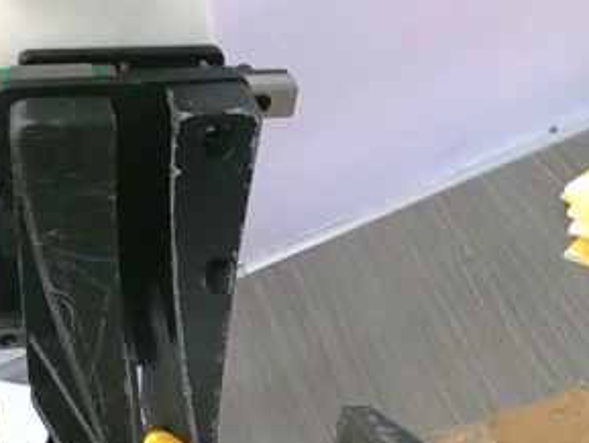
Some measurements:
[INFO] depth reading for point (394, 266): 27 in
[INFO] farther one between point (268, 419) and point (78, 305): point (268, 419)
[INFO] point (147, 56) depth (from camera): 8 in
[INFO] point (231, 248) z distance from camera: 8 in
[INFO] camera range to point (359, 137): 30 in
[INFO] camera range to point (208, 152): 7 in
